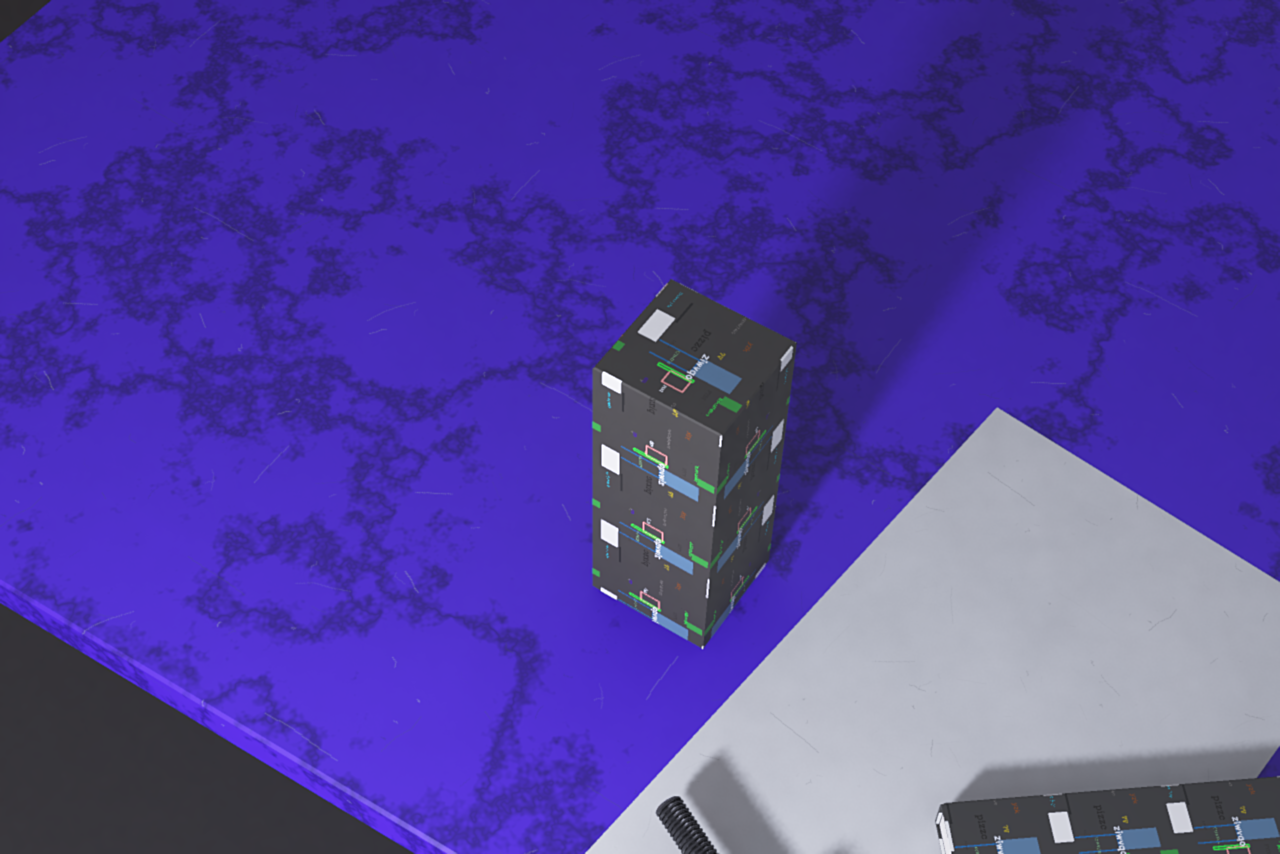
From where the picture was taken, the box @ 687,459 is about 97.4 cm away.
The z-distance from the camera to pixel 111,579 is 112.0 cm.
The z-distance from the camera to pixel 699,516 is 100.5 cm.
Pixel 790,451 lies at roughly 118.3 cm from the camera.
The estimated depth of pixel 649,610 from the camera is 110.4 cm.
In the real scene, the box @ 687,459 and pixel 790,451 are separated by 21.9 cm, point to point.
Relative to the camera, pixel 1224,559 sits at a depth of 114.2 cm.
